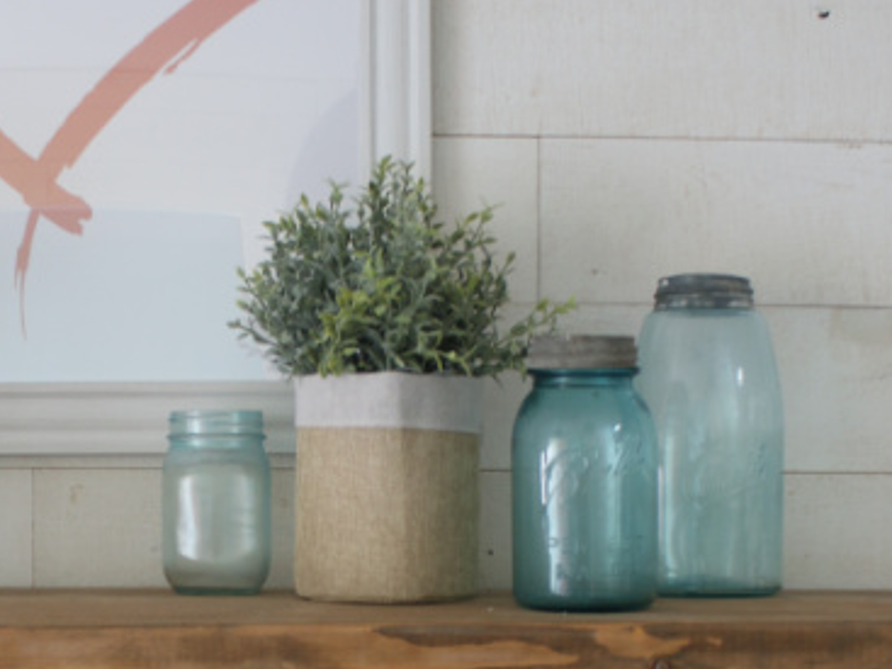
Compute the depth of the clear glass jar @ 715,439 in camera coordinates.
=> It's 51.1 in away.
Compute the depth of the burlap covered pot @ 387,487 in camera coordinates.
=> It's 47.2 in away.
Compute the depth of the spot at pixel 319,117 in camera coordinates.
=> It's 53.7 in away.
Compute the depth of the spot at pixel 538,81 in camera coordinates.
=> It's 54.4 in away.
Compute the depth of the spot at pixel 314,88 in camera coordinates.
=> It's 53.7 in away.
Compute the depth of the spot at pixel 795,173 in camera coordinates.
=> It's 54.7 in away.
